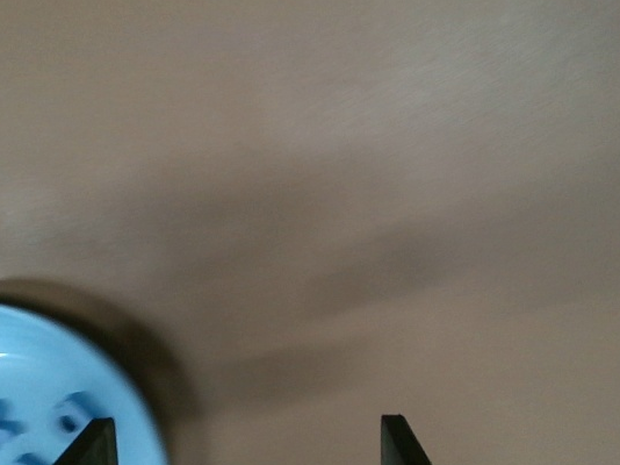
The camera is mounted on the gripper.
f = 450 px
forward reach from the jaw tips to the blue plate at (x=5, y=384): 9.5 cm
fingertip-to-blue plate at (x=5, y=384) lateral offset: Left 14.8 cm
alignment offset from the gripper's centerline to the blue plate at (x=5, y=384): Left 14.8 cm and down 2.4 cm
